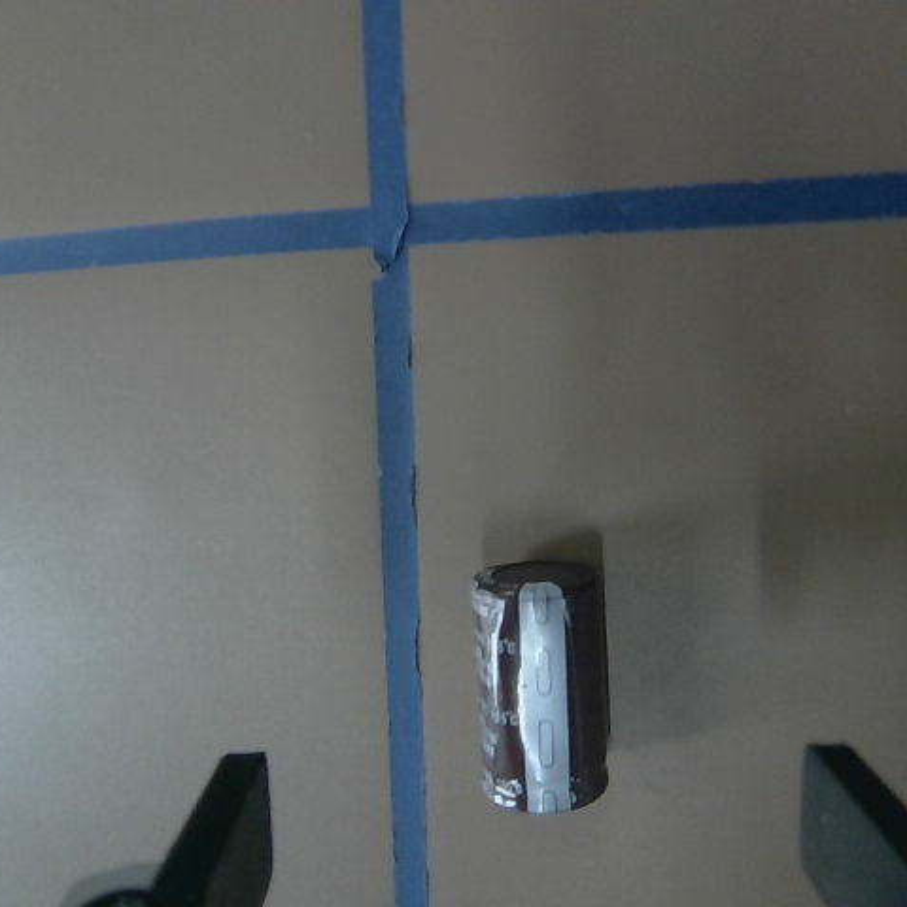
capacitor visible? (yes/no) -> yes
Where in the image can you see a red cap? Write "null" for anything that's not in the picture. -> null
